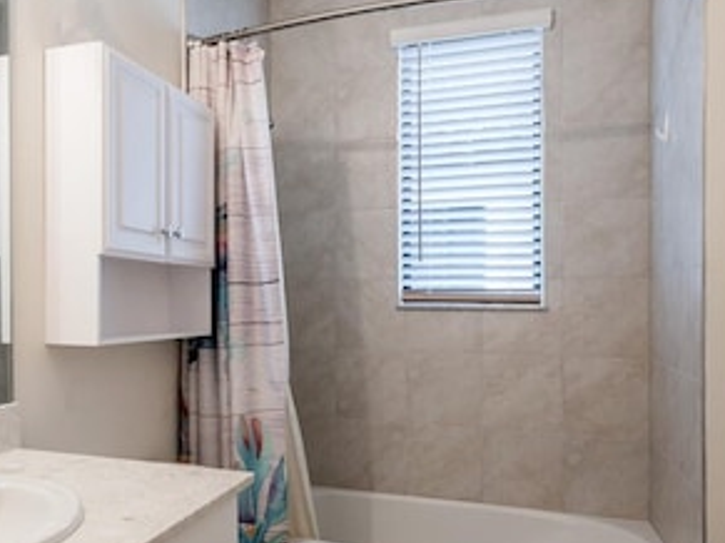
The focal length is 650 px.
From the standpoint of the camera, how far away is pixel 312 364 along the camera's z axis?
2.77 meters

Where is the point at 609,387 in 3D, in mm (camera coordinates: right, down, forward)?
(879, 426, 2505)

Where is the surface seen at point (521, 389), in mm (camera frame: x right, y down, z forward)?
(587, 454, 2574)

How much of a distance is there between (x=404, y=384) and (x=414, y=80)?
4.07ft

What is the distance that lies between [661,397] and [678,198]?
67 centimetres

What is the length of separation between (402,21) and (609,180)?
1.02 m

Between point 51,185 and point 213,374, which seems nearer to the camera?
point 51,185

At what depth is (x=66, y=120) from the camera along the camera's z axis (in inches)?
55.6

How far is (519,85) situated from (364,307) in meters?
1.06

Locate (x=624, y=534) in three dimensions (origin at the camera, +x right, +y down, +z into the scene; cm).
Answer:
(88, 91, 237)

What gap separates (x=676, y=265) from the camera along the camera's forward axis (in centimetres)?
207

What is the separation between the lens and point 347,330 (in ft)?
8.98

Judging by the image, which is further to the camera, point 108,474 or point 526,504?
point 526,504

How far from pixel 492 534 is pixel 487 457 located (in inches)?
11.1

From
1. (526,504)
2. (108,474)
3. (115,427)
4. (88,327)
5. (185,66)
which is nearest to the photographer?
(108,474)

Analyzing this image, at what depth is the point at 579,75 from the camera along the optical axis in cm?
255

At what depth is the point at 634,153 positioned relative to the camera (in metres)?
2.50

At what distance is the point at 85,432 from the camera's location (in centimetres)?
156

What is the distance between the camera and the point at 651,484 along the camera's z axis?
2.44 meters

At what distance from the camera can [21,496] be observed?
1000 millimetres

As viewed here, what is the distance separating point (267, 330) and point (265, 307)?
0.23ft

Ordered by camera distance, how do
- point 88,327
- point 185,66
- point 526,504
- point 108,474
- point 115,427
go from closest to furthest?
1. point 108,474
2. point 88,327
3. point 115,427
4. point 185,66
5. point 526,504

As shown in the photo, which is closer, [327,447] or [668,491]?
[668,491]
